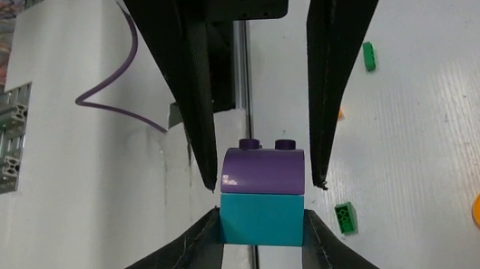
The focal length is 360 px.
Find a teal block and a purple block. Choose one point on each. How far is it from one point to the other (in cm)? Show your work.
Teal block: at (254, 219), depth ≈ 13.1 cm
Purple block: at (256, 170), depth ≈ 13.3 cm
Offset in the image plane ≈ 1.8 cm
Depth offset = 13.3 − 13.1 = 0.2 cm
Straight-line distance = √(offset in the image plane² + depth offset²) = √(1.8² + 0.2²) = 1.8 cm
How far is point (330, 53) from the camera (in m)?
0.117
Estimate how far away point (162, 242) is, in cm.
52.7
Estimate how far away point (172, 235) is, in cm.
52.0
